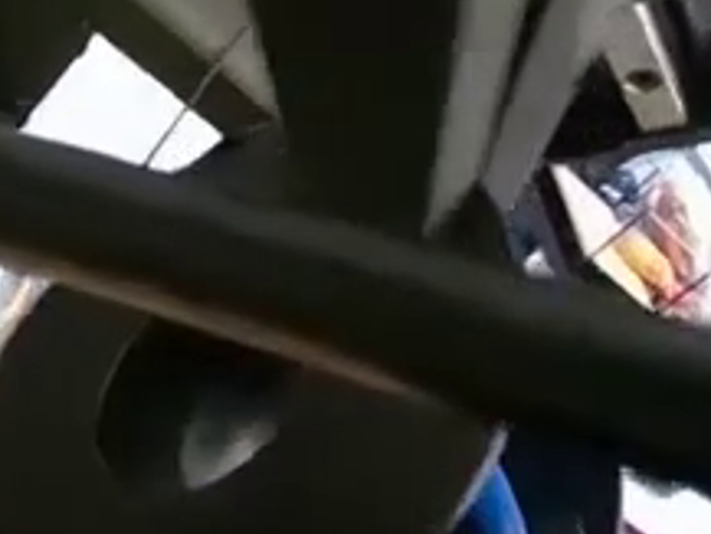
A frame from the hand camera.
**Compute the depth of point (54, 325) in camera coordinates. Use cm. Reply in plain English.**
Point (54, 325) lies at roughly 12.9 centimetres from the camera.

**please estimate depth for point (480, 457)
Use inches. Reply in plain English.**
Point (480, 457) has a depth from the camera of 3.8 inches.

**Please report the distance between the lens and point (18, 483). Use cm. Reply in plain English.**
From the viewpoint of this photo, point (18, 483) is 12.0 centimetres away.

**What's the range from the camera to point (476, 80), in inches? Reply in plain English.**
Point (476, 80) appears at a camera distance of 4.0 inches.

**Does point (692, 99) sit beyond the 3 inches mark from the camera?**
Yes

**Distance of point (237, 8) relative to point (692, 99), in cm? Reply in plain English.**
Measured point to point, point (692, 99) and point (237, 8) are 59.8 centimetres apart.

